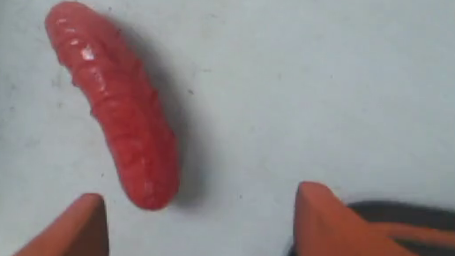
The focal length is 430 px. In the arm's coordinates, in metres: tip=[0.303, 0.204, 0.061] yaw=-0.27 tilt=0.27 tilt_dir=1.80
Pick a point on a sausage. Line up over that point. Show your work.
Sausage: at (89, 45)
Going straight down, the gripper lands at: (221, 160)
Gap right in the image: about -0.050 m
Gap up in the image: about 0.048 m
Image right, in the arm's axes = (cos(yaw), sin(yaw)) = (cos(-0.27), sin(-0.27)) = (0.964, -0.267)
Image up, in the arm's axes = (-sin(yaw), cos(yaw)) = (0.267, 0.964)
Move = gap right * image right + gap up * image up = -0.050 * (0.964, -0.267) + 0.048 * (0.267, 0.964) = (-0.035, 0.060) m
Target = tip + move = (0.303, 0.204) + (-0.035, 0.060) = (0.268, 0.264) m
Distance to move = sqrt((-0.035)^2 + 0.060^2) = 0.069 m
Lined up before the move (within 0.02 m)? 0.069 >= 0.02, so no
